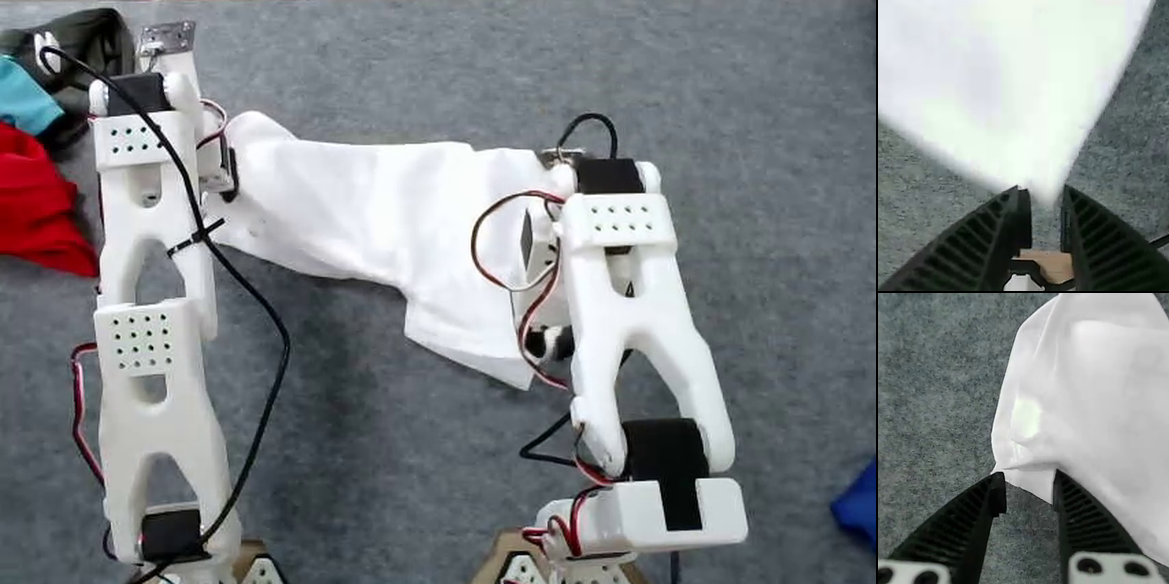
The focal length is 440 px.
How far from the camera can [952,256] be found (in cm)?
10.2

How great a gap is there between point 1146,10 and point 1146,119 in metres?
0.05

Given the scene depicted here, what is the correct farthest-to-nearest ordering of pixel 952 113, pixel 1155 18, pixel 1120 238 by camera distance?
pixel 952 113, pixel 1155 18, pixel 1120 238

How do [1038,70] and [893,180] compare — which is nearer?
[1038,70]

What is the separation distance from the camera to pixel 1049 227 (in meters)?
0.23

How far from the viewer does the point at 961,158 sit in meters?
0.20

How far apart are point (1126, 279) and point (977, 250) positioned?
0.04 metres

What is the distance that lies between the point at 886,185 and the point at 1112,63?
0.12 m

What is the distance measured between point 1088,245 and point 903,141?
117 millimetres

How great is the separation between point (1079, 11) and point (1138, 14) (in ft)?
0.07

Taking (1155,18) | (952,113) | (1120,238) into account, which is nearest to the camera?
(1120,238)

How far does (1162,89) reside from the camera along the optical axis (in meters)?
0.17

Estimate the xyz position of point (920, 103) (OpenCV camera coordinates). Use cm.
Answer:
(-4.2, -1.7, 18.3)

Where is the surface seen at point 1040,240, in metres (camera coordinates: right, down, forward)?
(0.009, 0.050, 0.233)

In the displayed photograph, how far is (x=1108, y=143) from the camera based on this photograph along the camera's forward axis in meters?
0.19

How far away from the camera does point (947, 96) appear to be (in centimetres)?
17.9

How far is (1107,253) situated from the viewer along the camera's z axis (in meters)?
0.10

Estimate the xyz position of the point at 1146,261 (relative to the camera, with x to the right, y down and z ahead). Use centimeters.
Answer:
(2.8, 2.6, 9.7)

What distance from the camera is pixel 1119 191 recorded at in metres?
0.20

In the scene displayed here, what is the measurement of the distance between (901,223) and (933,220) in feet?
0.06

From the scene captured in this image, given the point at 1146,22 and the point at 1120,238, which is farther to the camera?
the point at 1146,22

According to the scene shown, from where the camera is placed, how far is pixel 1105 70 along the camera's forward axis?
160 mm

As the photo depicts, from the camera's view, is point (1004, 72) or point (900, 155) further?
point (900, 155)
